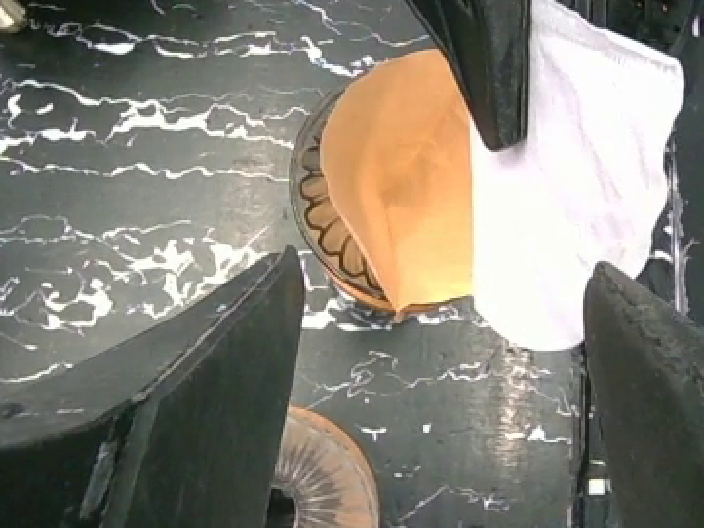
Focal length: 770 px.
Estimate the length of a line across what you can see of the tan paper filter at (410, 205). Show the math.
Actual size: about 9.7 cm
Opposite edges: (375, 69), (436, 302)
Apparent size = sqrt((436 - 375)^2 + (302 - 69)^2) = 241 px
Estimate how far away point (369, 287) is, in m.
0.324
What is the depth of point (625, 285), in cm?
12.6
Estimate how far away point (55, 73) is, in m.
0.532
